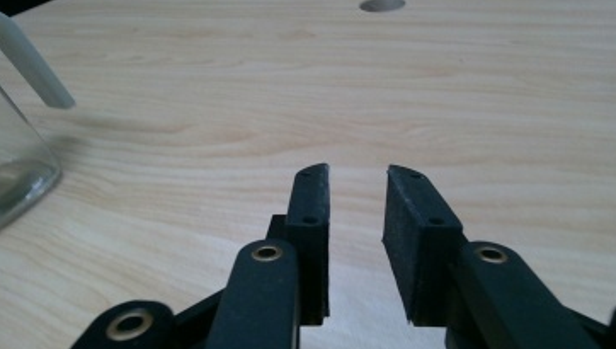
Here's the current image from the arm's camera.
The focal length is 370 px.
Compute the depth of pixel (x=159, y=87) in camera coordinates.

33cm from the camera.

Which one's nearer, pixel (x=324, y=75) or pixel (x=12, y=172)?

Pixel (x=12, y=172), I think.

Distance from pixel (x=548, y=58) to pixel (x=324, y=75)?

Somewhere around 17cm.

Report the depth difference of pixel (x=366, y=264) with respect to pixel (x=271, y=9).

Approximately -28cm.

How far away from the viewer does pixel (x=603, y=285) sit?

Around 14cm.

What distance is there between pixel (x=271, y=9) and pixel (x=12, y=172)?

32cm or so.

